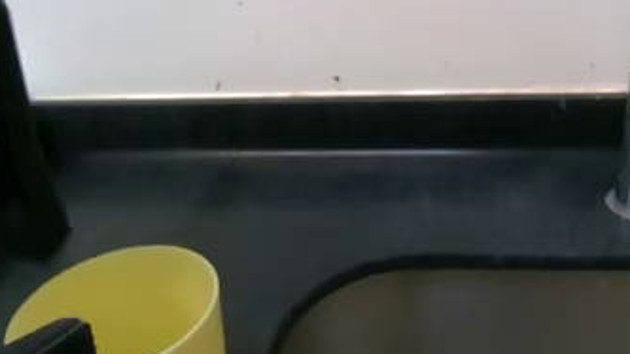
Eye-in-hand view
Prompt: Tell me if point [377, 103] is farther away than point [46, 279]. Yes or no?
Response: Yes

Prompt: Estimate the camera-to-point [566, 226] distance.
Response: Approximately 16 inches

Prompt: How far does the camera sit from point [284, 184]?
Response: Approximately 19 inches

